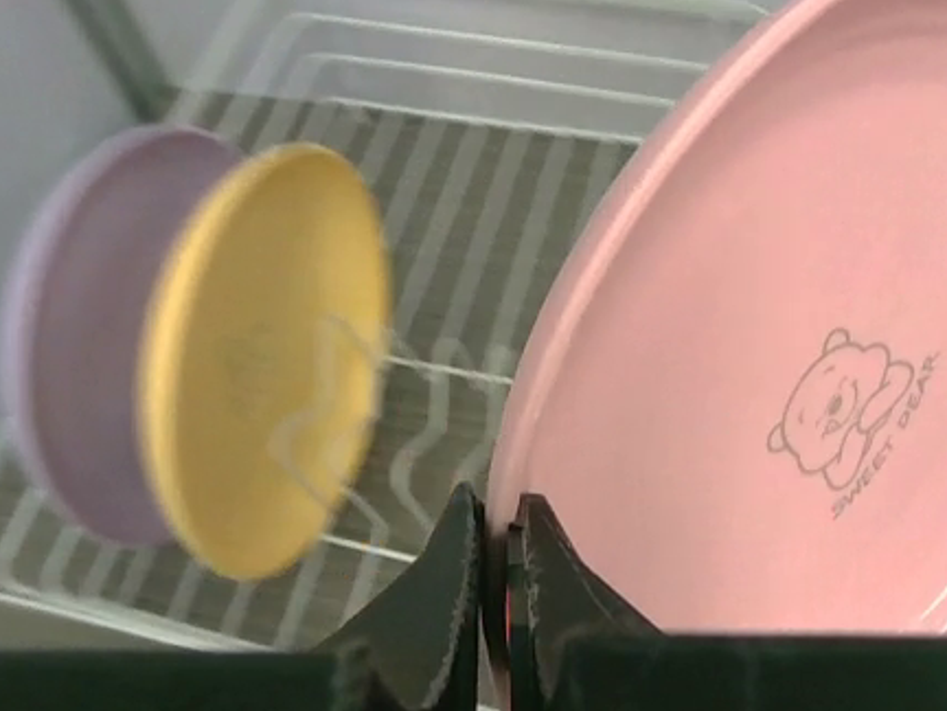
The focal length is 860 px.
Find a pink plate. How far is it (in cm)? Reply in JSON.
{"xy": [858, 365], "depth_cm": 18.3}
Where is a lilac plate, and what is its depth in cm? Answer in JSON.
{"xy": [104, 233], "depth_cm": 36.9}
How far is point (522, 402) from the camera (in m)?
0.120
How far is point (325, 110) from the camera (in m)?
0.597
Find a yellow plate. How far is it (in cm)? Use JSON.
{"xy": [264, 343], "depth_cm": 40.3}
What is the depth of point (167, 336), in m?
0.307
